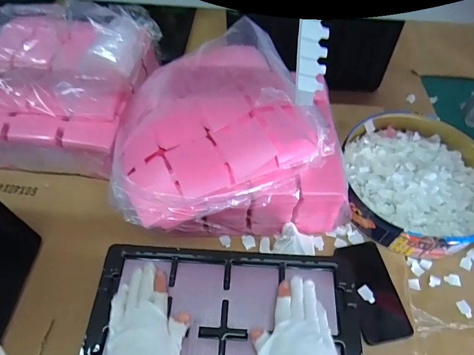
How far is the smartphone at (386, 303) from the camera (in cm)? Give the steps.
Edge pixels: (356, 244), (390, 341)
Actual span across the view ≈ 18.0 cm
Apparent span = √((390 − 356)² + (341 − 244)²) = 103 px
Focal length ≈ 350 px
Depth = focal length × actual span ÷ apparent span = 350 × 18.0 ÷ 103 = 61.2 cm
